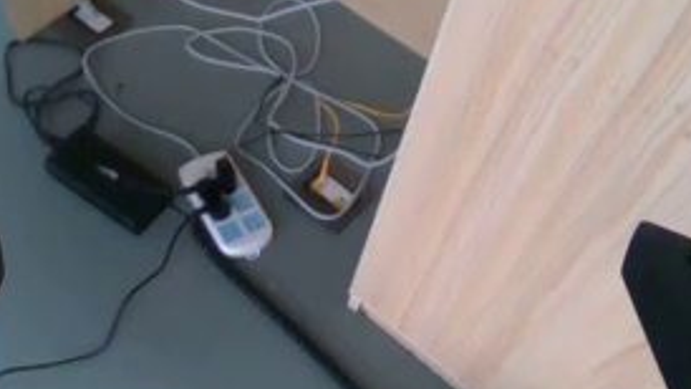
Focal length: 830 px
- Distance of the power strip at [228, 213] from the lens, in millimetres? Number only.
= 1184
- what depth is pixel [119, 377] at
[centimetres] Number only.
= 106.7
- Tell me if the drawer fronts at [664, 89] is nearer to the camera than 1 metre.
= Yes.
